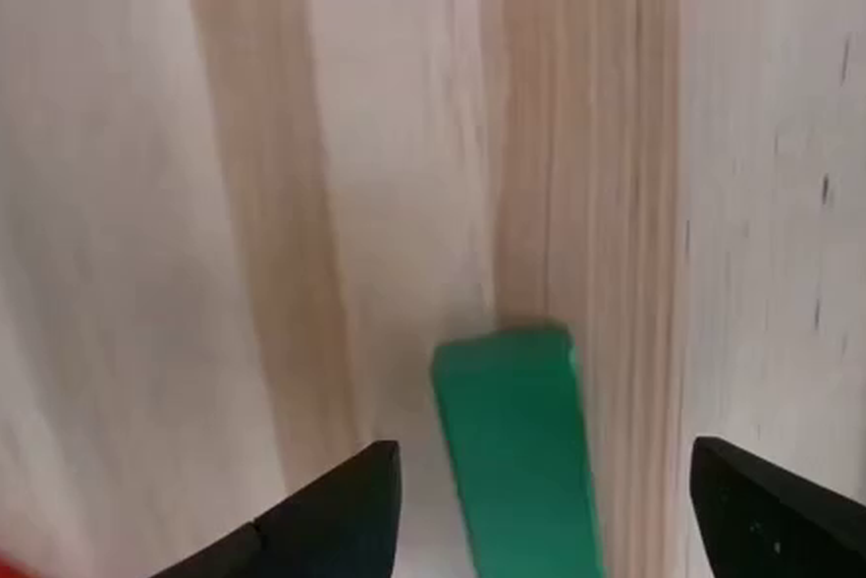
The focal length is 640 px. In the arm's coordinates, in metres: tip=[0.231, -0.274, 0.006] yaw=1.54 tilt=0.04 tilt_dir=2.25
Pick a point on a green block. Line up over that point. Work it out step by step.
Green block: at (505, 374)
Going straight down, the gripper lands at: (552, 449)
Gap right in the picture ≈ -0.008 m
Gap up in the picture ≈ 0.014 m
Picture right, in the arm's axes = (cos(yaw), sin(yaw)) = (cos(1.54), sin(1.54)) = (0.031, 1.000)
Picture up, in the arm's axes = (-sin(yaw), cos(yaw)) = (-1.000, 0.031)
Move = gap right × picture right + gap up × picture up = -0.008 × (0.031, 1.000) + 0.014 × (-1.000, 0.031) = (-0.014, -0.008) m
New position = tip + move = (0.231, -0.274) + (-0.014, -0.008) = (0.217, -0.282) m
Distance to move = √((-0.014)² + (-0.008)²) = 0.016 m
Lined up before moving (within 0.02 m)? 0.016 < 0.02, so yes
